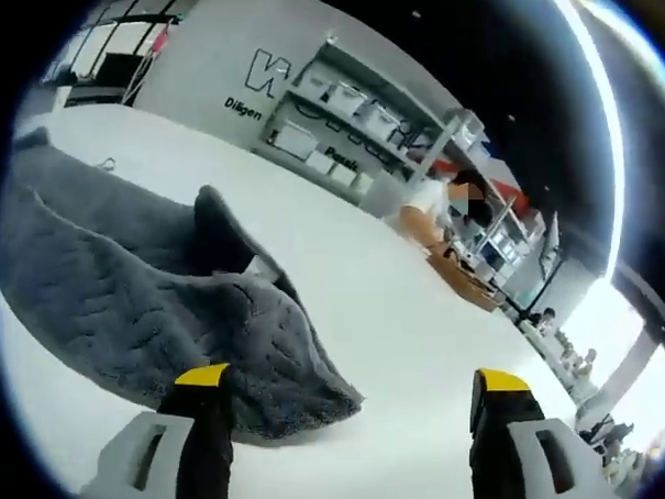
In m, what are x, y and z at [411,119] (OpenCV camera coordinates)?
(0.922, -1.587, 2.377)

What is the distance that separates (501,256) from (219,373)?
4528mm

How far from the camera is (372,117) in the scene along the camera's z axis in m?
1.835

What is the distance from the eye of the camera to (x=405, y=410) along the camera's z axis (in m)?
0.169

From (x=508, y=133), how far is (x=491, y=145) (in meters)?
0.438

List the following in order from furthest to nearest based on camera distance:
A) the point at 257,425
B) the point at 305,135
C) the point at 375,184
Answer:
1. the point at 305,135
2. the point at 375,184
3. the point at 257,425

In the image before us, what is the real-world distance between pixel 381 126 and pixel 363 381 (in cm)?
216.6

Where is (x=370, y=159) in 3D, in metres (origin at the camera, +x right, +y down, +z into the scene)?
(0.449, -1.081, 2.631)

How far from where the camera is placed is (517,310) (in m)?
1.246

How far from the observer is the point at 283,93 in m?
1.618

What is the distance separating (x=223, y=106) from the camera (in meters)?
1.975

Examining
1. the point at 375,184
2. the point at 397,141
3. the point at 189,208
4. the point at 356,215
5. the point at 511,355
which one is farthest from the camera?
the point at 397,141

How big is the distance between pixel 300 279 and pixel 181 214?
0.167 m

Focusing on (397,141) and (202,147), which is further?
(397,141)

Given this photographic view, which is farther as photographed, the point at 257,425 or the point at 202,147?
the point at 202,147

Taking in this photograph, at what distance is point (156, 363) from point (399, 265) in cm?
58.3

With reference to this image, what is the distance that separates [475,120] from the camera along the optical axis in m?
2.009

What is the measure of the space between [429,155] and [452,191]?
1.067 meters

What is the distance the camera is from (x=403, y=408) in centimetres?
17.1

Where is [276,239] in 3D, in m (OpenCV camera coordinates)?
(-0.082, -0.016, 0.337)

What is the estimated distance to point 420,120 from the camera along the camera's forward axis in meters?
2.234

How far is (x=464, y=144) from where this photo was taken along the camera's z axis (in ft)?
7.038

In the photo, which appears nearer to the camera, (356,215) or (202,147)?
(202,147)
